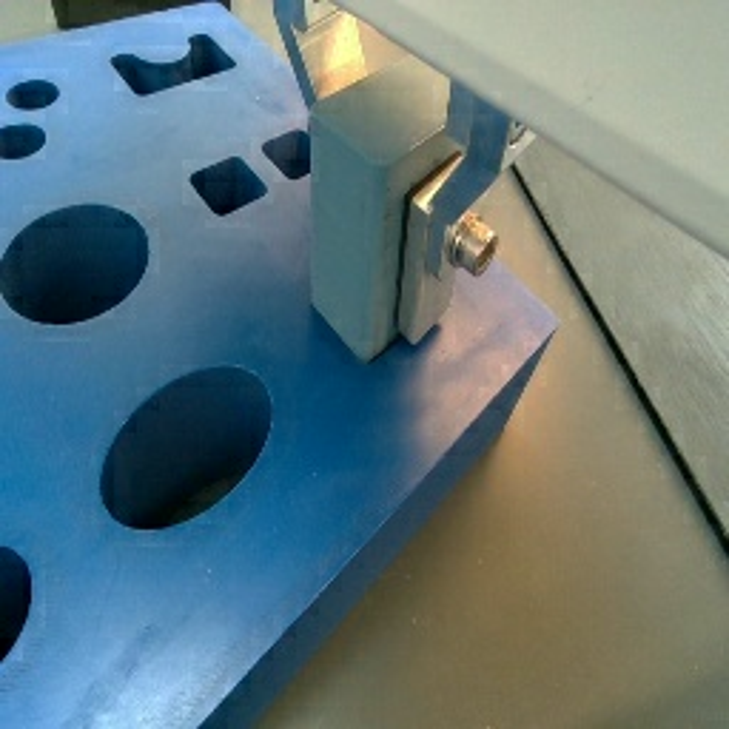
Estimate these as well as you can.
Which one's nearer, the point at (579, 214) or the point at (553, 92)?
The point at (553, 92).

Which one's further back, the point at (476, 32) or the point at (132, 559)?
The point at (132, 559).

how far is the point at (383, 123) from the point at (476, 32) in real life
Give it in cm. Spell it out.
Five centimetres.

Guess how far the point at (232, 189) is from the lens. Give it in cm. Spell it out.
Nineteen centimetres.

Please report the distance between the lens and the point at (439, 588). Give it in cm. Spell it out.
Sixteen centimetres.

